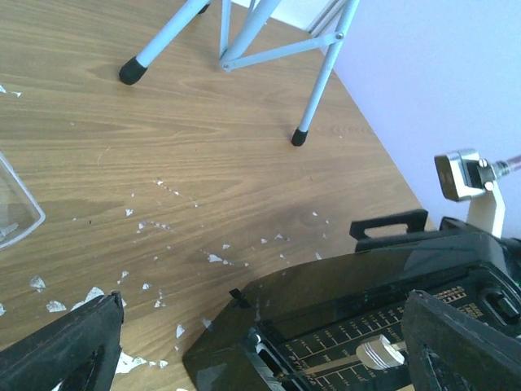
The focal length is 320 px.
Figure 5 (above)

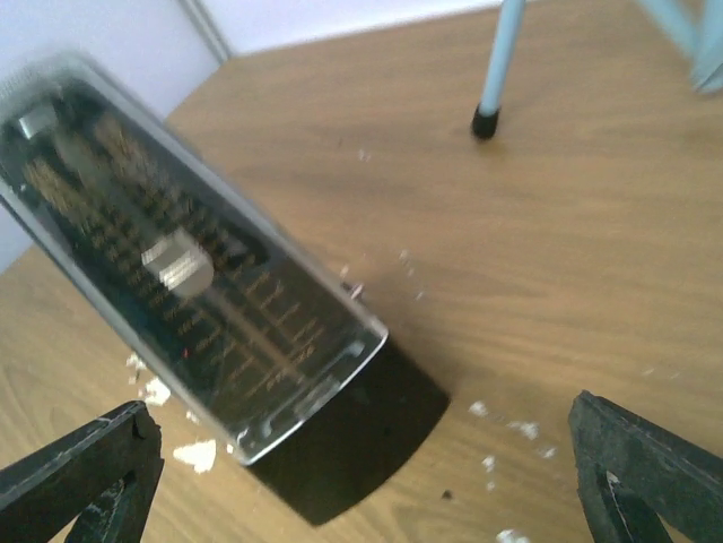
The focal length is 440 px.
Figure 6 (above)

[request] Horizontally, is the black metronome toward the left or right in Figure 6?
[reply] Left
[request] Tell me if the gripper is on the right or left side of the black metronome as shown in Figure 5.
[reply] Left
